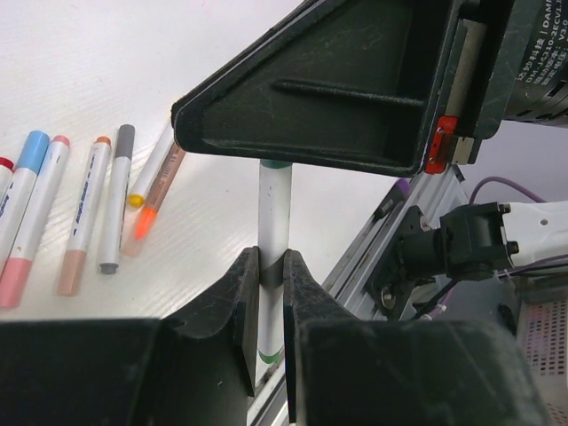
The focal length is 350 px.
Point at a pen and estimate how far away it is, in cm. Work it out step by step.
Position in the image: (99, 155)
Edges: (66, 294), (103, 136)
Size in pixels = √((103 − 66)² + (294 − 136)²) = 162 px
Real size ≈ 12.2 cm
Depth = focal length × real size ÷ size in pixels = 350 × 12.2 ÷ 162 = 26.4 cm
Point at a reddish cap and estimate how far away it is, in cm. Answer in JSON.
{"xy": [4, 161], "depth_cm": 22.8}
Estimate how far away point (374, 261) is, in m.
0.461
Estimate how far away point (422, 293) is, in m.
0.506
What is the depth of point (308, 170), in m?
0.427
